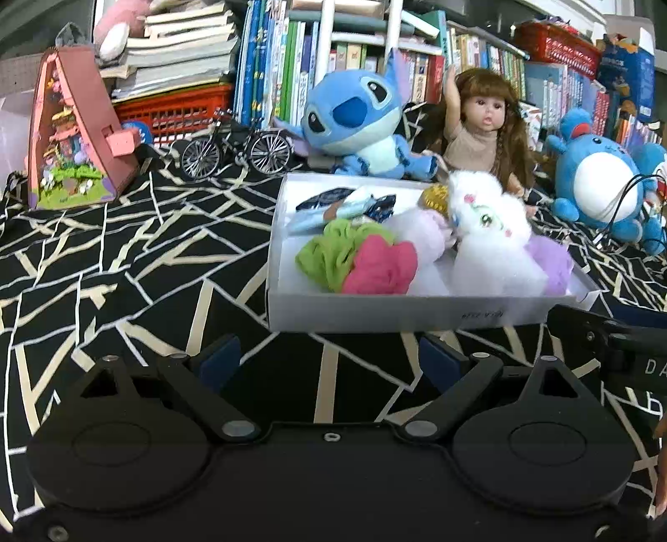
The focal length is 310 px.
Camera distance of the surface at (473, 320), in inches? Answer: 8.1
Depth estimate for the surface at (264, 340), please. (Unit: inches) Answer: 7.5
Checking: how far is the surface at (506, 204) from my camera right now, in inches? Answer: 9.6
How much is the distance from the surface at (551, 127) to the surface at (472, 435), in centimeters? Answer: 70.2
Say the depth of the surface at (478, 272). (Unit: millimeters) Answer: 210
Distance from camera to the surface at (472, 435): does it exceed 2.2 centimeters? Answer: yes
